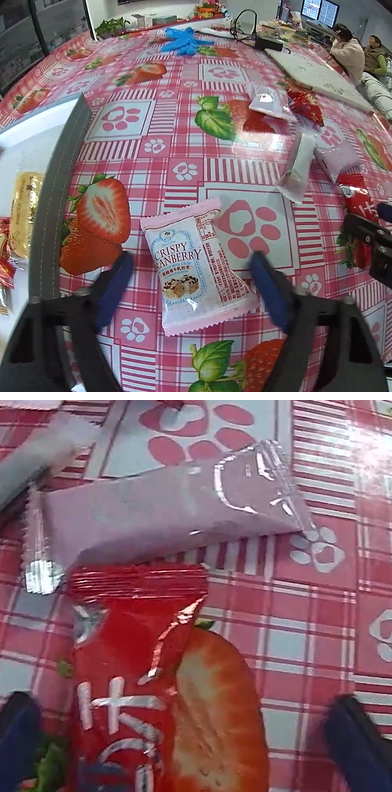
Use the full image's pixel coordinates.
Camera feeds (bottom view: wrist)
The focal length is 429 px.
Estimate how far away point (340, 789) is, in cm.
10.8
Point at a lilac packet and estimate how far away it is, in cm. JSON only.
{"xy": [172, 515], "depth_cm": 13.0}
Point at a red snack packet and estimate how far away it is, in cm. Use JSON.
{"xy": [133, 734], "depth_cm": 9.5}
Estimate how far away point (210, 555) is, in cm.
13.9
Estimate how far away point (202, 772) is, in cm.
11.1
